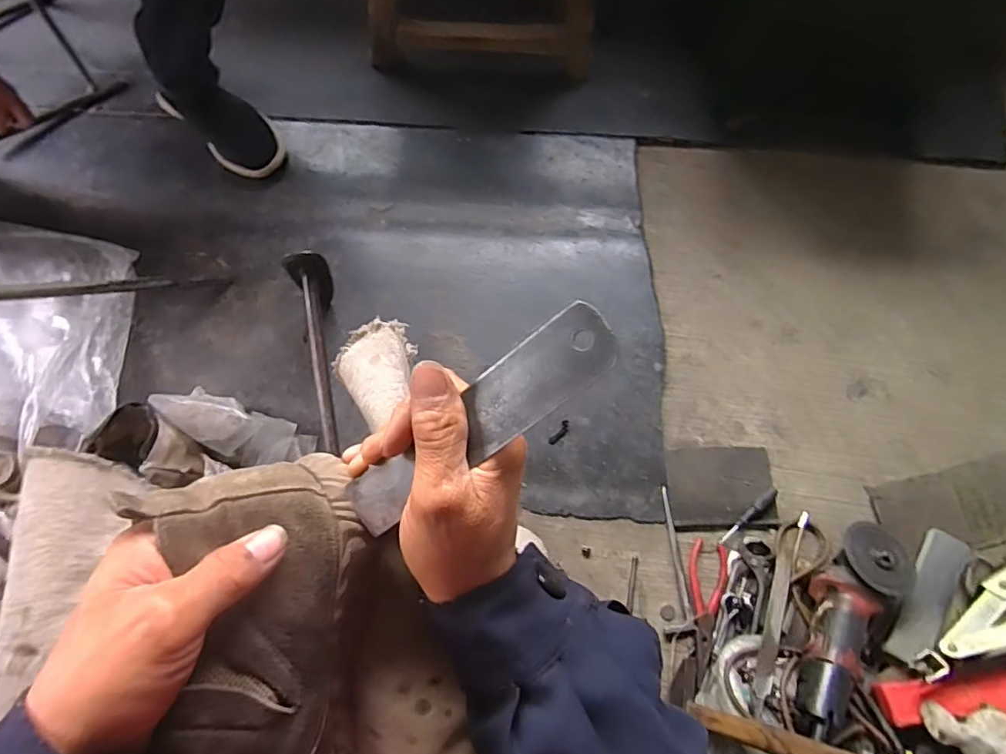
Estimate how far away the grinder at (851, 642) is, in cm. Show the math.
Edge pixels: (888, 534), (797, 724)
Physical size ~ 26.1 cm
Size in pixels = sqrt((888 - 797)**2 + (724 - 534)**2) = 211 px
Focal length ~ 560 px
Distance from the camera = focal length * physical size / size in pixels = 560 * 26.1 / 211 = 69.3 cm
